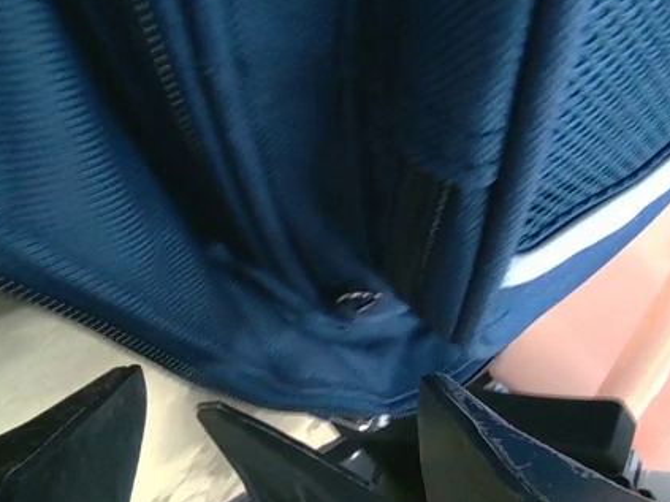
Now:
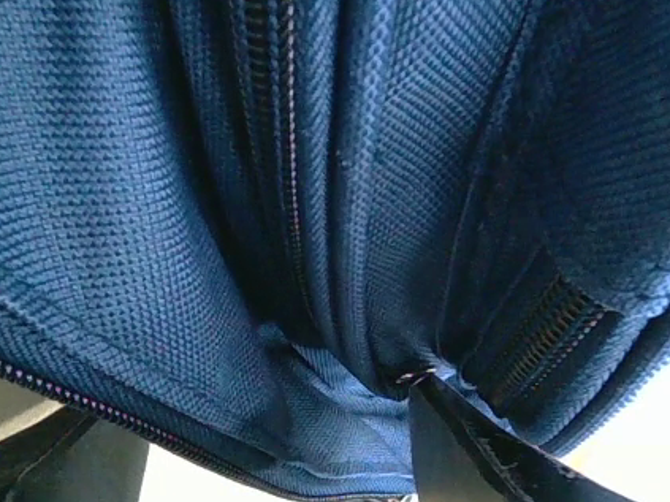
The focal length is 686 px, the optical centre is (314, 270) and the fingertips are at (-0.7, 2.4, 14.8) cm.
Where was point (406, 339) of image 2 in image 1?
[334, 257]
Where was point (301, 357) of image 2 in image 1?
[252, 277]
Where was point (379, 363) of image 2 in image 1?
[319, 283]
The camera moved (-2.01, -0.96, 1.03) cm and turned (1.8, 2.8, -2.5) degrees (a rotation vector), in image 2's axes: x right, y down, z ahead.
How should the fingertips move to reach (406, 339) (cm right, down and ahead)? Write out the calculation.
Same point in image 1: (334, 257)
Lens distortion: small
Corrected for the turn = (334, 257) rotated by (-1.8, -2.8, 2.5) degrees = (301, 279)
Disparity in x = 301 - 406 = -105 px
Pixels from centre = 301 - 314 = -13 px
Depth = (focal length × move right - pixels from centre × move ahead) / disparity = (686 × (-2.01) - (-13) × 1.03) / (-105) = (-1378.86 - (-13.39)) / (-105) = -1365.47 / (-105) = 13.0 cm
Right of the camera = (x - centre x) × depth / focal length = (406 - 314) × 13.0 / 686 = 1.7 cm
Down from the camera = (y - centre y) × depth / focal length = (339 - 270) × 13.0 / 686 = 1.3 cm
Offset = (right, down, depth) - fingertips = (1.7, 1.3, 13.0) - (-0.7, 2.4, 14.8) = (2.4, -1.1, -1.8) cm
Between the fingers? no
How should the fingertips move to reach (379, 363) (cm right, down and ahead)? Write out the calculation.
Same point in image 1: (319, 283)
Lens distortion: small
Corrected for the turn = (319, 283) rotated by (-1.8, -2.8, 2.5) degrees = (284, 304)
Disparity in x = 284 - 379 = -95 px
Pixels from centre = 284 - 314 = -30 px
Depth = (focal length × move right - pixels from centre × move ahead) / disparity = (686 × (-2.01) - (-30) × 1.03) / (-95) = (-1378.86 - (-30.9)) / (-95) = -1347.96 / (-95) = 14.2 cm
Right of the camera = (x - centre x) × depth / focal length = (379 - 314) × 14.2 / 686 = 1.3 cm
Down from the camera = (y - centre y) × depth / focal length = (363 - 270) × 14.2 / 686 = 1.9 cm
Offset = (right, down, depth) - fingertips = (1.3, 1.9, 14.2) - (-0.7, 2.4, 14.8) = (2.0, -0.5, -0.6) cm
Between the fingers? maybe
